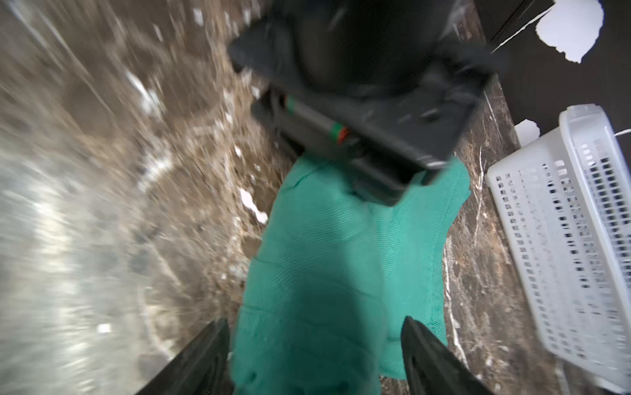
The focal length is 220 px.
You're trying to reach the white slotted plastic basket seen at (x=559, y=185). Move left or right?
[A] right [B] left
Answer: [A] right
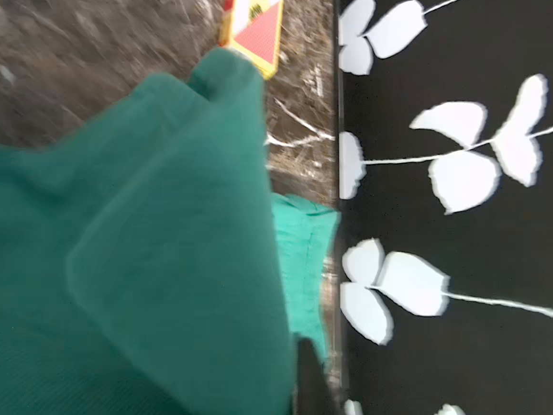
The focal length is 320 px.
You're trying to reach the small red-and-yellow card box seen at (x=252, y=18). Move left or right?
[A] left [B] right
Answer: [A] left
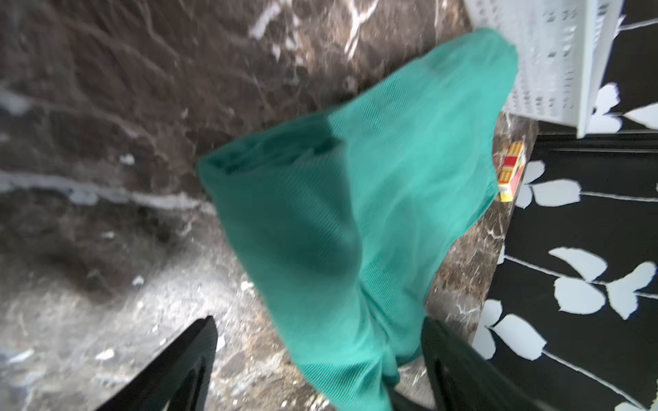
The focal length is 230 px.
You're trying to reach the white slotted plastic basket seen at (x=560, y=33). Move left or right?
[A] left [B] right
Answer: [B] right
